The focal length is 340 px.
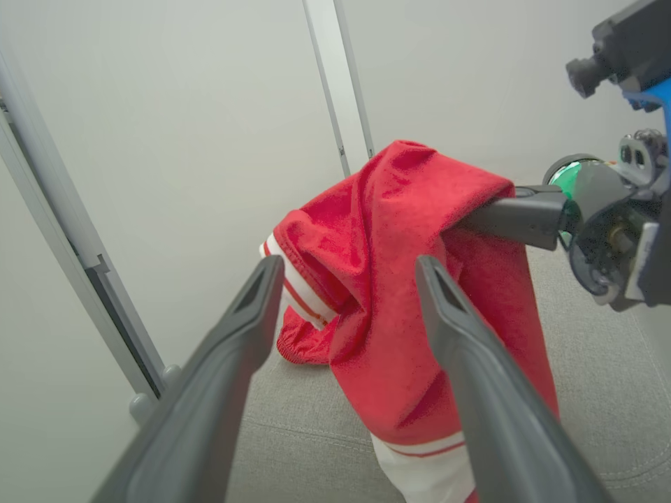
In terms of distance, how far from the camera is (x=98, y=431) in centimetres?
59.3

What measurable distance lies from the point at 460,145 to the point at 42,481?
1.292m

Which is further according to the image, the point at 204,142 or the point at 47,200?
the point at 204,142

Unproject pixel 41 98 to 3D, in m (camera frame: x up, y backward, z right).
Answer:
(0.240, -0.538, -0.458)

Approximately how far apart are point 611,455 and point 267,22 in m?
1.248

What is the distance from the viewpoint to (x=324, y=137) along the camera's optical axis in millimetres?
1324

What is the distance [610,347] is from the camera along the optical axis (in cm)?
31.1

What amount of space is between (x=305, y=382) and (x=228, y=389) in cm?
34.8

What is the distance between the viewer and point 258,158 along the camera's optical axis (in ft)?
3.238

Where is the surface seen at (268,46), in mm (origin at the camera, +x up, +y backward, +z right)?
(632, -1040, -204)

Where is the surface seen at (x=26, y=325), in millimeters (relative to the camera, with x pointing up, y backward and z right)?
(-109, -515, -450)

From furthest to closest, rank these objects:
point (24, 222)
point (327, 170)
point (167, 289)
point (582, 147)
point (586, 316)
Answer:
point (327, 170)
point (582, 147)
point (167, 289)
point (24, 222)
point (586, 316)

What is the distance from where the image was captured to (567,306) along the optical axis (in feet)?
1.210

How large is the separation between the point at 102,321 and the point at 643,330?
30.42 inches

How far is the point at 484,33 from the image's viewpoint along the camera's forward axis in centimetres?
94.9

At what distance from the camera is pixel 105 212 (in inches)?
24.48

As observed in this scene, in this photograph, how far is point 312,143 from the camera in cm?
124.8

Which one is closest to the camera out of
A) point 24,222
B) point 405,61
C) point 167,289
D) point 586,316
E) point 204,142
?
point 586,316

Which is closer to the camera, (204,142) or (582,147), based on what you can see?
(204,142)

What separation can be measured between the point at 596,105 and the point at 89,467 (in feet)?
4.699

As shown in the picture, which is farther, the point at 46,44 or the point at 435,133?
the point at 435,133

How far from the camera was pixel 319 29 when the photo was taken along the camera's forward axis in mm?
1226

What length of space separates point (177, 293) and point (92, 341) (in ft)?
0.584
